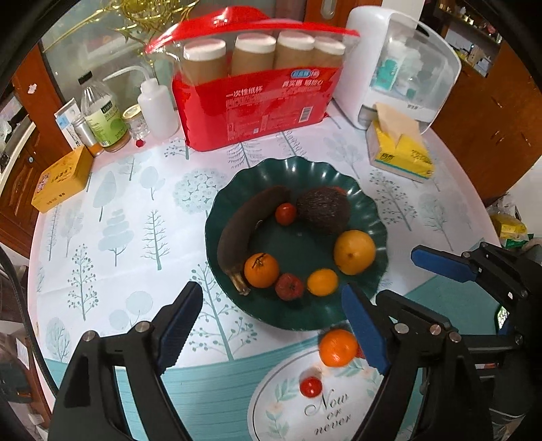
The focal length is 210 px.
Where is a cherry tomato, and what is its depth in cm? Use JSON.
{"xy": [285, 213], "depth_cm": 25.6}
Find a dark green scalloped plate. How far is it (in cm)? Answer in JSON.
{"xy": [301, 251], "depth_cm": 26.3}
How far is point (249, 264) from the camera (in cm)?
22.4
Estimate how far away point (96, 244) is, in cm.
25.2
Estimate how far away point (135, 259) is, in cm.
24.9
